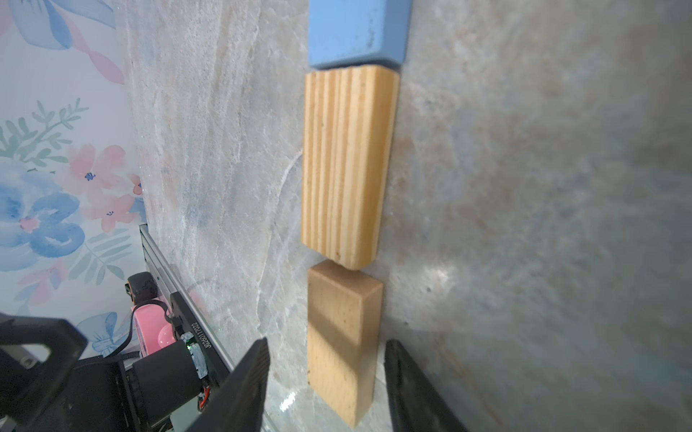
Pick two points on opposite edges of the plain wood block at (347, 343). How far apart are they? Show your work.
True size ≈ 3.3 cm
Edges: (307, 342), (379, 345)
Apparent size = √((379 - 307)² + (345 - 342)²) = 72 px
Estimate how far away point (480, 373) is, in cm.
7.5
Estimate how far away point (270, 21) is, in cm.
11.5
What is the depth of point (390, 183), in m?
0.086
